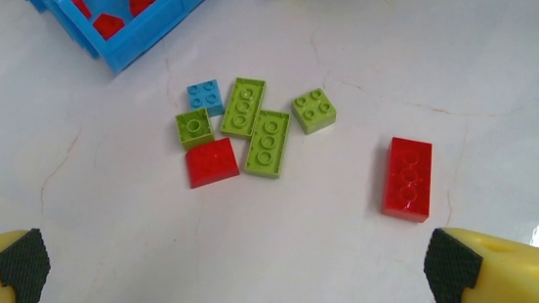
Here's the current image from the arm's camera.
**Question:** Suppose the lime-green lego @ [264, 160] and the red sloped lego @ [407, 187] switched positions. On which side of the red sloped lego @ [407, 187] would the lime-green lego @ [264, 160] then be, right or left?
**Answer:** right

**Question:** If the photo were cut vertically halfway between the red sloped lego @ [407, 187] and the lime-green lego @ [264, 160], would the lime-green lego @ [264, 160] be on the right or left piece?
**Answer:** left

